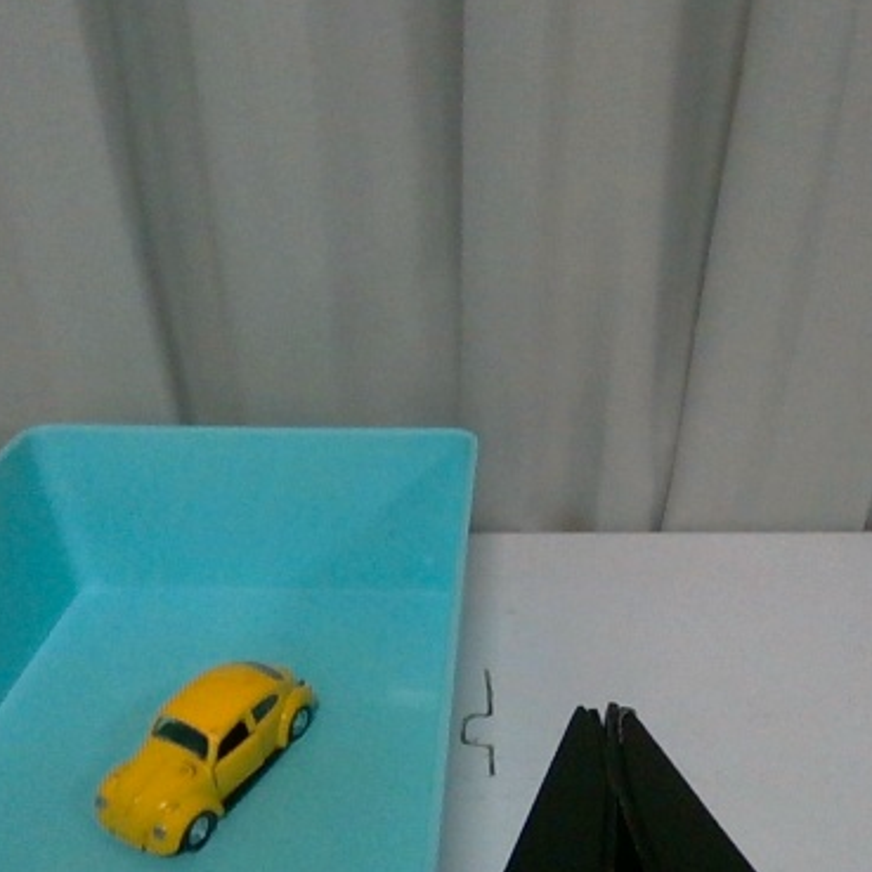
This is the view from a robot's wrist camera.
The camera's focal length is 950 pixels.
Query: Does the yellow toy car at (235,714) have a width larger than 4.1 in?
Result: no
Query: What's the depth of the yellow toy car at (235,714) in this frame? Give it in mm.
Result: 400 mm
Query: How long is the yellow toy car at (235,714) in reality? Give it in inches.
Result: 3.8 in
